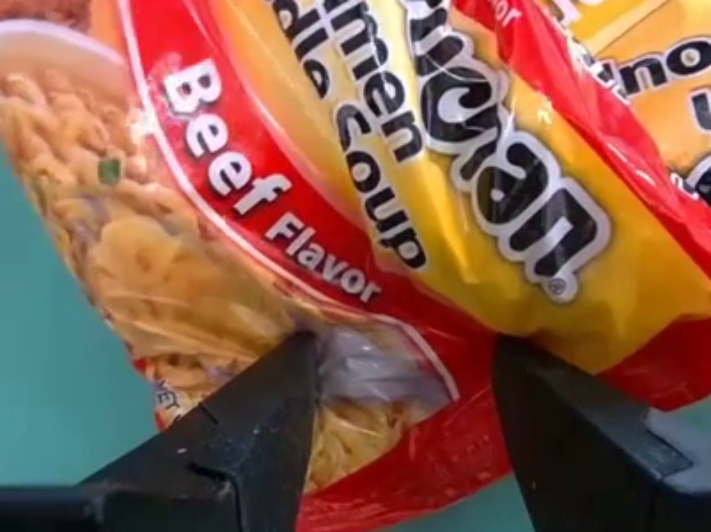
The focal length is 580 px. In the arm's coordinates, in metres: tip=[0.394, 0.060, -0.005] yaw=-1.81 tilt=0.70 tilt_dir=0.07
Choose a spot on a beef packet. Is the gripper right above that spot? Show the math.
Beef packet: at (330, 219)
Going straight down, the gripper lands at: (423, 368)
Gap right in the image ≈ -0.010 m
Gap up in the image ≈ 0.021 m
Image right, in the arm's axes = (cos(yaw), sin(yaw)) = (cos(-1.81), sin(-1.81)) = (-0.237, -0.972)
Image up, in the arm's axes = (-sin(yaw), cos(yaw)) = (0.972, -0.237)
Move = gap right × image right + gap up × image up = -0.010 × (-0.237, -0.972) + 0.021 × (0.972, -0.237) = (0.023, 0.005) m
Target = tip + move = (0.394, 0.060) + (0.023, 0.005) = (0.417, 0.065) m
Distance to move = √(0.023² + 0.005²) = 0.024 m
Lined up (within 0.02 m)? 0.024 ≥ 0.02, so no
